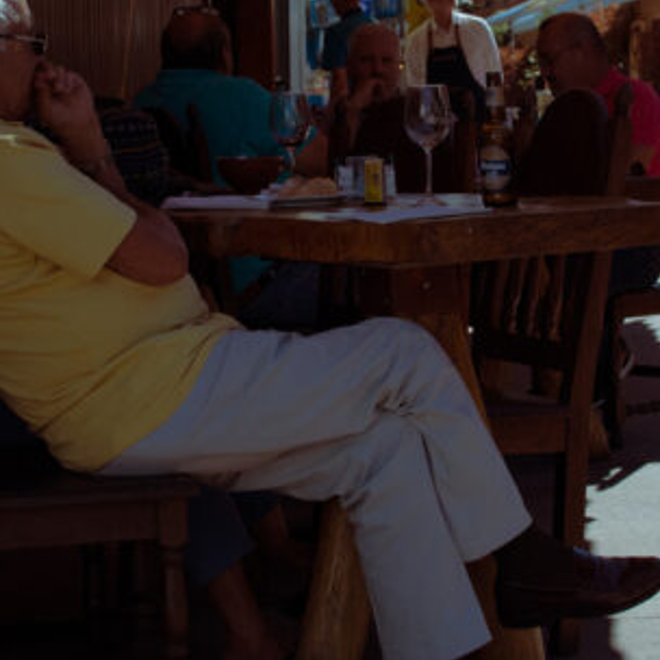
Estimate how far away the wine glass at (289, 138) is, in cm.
374.4
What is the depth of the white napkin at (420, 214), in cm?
277.5
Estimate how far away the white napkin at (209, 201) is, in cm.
314.5
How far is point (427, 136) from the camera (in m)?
3.26
